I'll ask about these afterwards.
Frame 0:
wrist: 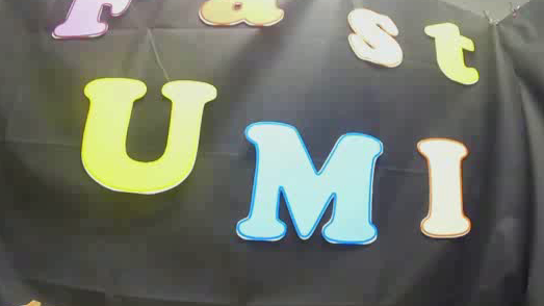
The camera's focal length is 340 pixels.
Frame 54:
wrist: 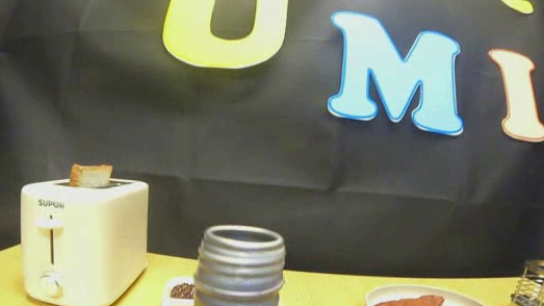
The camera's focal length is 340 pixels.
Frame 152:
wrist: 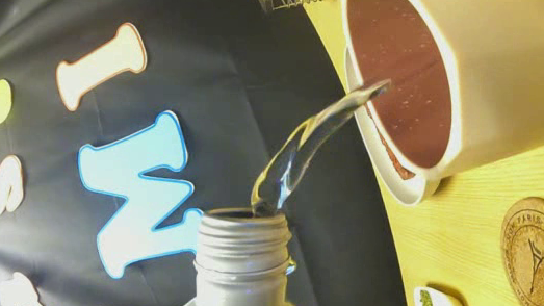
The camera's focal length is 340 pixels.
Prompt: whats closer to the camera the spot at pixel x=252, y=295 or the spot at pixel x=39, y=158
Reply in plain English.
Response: Between the spot at pixel x=252, y=295 and the spot at pixel x=39, y=158, the one more in the foreground is the spot at pixel x=252, y=295.

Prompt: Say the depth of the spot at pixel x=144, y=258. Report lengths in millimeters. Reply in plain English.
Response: The spot at pixel x=144, y=258 sits 670 mm from the camera.

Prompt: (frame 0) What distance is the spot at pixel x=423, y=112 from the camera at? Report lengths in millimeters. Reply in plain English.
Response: From where the picture was taken, the spot at pixel x=423, y=112 is about 887 mm away.

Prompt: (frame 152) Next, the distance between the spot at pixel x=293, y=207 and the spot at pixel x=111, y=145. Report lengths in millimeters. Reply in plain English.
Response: The distance from the spot at pixel x=293, y=207 to the spot at pixel x=111, y=145 is 443 mm.

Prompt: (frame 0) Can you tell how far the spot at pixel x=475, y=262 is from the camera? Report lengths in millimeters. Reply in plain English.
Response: The photo places the spot at pixel x=475, y=262 at a depth of 804 mm.

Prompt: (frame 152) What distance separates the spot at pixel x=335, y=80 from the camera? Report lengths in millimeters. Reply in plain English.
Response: Measured from the camera, the spot at pixel x=335, y=80 is 678 mm away.

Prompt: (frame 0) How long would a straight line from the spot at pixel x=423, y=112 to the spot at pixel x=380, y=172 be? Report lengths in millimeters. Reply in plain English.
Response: Going straight from the spot at pixel x=423, y=112 to the spot at pixel x=380, y=172 covers 255 mm.

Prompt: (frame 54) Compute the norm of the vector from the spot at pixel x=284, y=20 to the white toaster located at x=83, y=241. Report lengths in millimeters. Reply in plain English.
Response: A straight line from the spot at pixel x=284, y=20 to the white toaster located at x=83, y=241 would be 666 mm long.

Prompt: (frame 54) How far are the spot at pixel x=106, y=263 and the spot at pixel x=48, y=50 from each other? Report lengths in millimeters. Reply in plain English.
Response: A straight line from the spot at pixel x=106, y=263 to the spot at pixel x=48, y=50 would be 708 mm long.

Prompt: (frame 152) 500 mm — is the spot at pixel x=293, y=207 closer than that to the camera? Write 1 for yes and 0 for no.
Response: 0

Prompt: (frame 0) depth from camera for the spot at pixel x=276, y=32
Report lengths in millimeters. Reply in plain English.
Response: The spot at pixel x=276, y=32 sits 872 mm from the camera.

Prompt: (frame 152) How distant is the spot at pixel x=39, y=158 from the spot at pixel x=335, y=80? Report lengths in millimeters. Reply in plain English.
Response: The direct distance between the spot at pixel x=335, y=80 and the spot at pixel x=39, y=158 works out to 775 mm.

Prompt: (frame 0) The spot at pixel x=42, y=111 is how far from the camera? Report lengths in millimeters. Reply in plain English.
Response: Looking through the camera, the spot at pixel x=42, y=111 is about 721 mm away.

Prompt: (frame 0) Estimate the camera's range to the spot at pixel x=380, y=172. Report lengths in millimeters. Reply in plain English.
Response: The spot at pixel x=380, y=172 has a depth from the camera of 815 mm.

